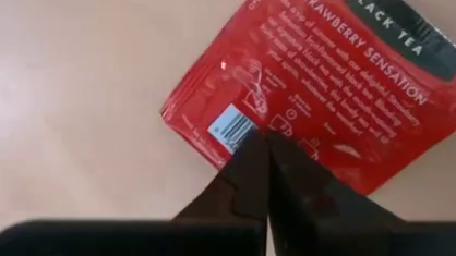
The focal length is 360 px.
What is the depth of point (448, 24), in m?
0.082
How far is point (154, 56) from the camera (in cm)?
11.3
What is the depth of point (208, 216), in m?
0.059
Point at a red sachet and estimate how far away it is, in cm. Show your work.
Position in the image: (330, 61)
Edge pixels: (231, 18), (406, 165)
Size in pixels = √((406 − 231)² + (165 − 18)²) = 229 px
Physical size ≈ 6.1 cm
Distance = focal length × physical size / size in pixels = 360 × 6.1 / 229 = 9.6 cm
